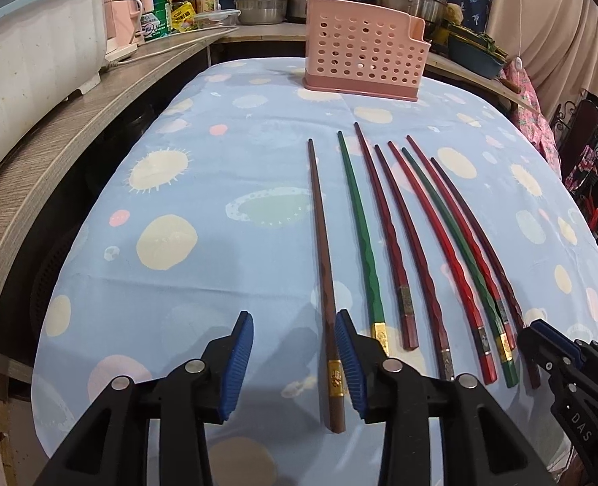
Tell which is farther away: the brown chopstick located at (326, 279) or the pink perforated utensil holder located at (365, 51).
The pink perforated utensil holder
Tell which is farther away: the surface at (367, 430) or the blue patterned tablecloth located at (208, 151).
The blue patterned tablecloth located at (208, 151)
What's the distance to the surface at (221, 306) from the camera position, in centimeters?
14 cm
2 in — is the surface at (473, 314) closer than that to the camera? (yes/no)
No
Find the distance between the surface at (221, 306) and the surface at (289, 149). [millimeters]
158 mm
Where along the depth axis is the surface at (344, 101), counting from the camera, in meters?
0.31 m
